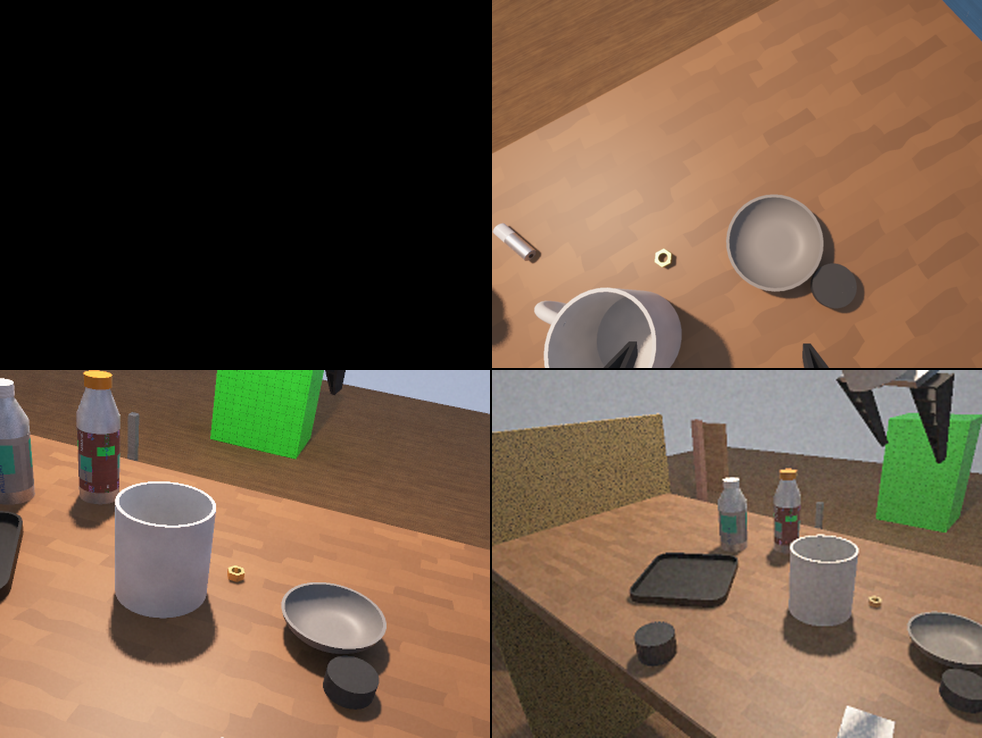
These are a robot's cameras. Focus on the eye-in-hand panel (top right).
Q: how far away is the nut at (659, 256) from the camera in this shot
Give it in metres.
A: 0.397 m from the camera.
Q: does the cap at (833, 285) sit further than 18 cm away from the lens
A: Yes
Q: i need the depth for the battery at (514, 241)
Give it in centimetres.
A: The depth is 40.3 cm.
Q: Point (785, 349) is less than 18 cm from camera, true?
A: No
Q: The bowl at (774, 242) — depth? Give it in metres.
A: The bowl at (774, 242) sits about 0.394 m away.
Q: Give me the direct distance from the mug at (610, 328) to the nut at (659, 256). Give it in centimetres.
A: Around 8.4 cm.
